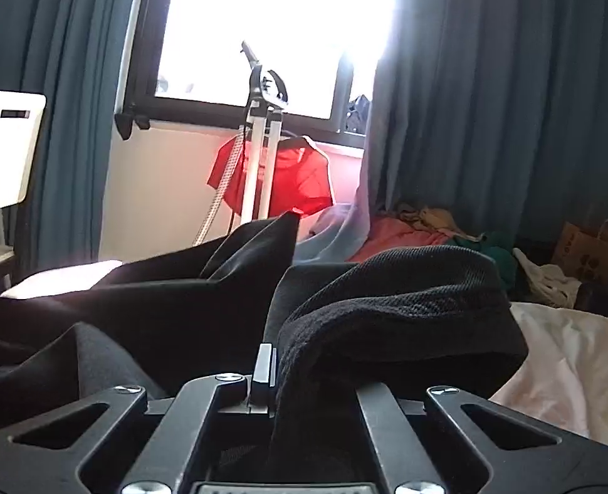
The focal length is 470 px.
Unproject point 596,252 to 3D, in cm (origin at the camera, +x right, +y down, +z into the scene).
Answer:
(116.1, 2.4, 159.3)

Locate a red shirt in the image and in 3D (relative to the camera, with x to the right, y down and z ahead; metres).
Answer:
(280,178), at (-0.073, -0.213, 1.444)

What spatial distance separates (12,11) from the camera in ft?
4.872

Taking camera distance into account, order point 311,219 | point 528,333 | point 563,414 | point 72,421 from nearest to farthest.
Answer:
1. point 72,421
2. point 563,414
3. point 528,333
4. point 311,219

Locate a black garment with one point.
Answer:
[42, 330]

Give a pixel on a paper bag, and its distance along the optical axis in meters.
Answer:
[594,253], 1.596 meters

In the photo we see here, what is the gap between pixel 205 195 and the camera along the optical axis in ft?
5.764

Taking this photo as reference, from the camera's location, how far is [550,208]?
1.807 metres

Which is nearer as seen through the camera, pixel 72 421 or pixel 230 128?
pixel 72 421

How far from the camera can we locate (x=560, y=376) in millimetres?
615

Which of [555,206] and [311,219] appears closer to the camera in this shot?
[311,219]

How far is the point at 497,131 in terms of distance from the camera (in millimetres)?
1715

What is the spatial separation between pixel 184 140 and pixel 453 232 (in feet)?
3.440

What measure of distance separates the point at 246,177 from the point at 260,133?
0.126 metres

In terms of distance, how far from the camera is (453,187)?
1.762 metres

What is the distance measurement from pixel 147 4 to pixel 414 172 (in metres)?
1.301

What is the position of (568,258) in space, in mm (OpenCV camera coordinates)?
(1062, 47, 1659)

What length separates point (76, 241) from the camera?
169.1cm

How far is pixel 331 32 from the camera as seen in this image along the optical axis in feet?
5.968

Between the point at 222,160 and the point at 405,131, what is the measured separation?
0.663 metres
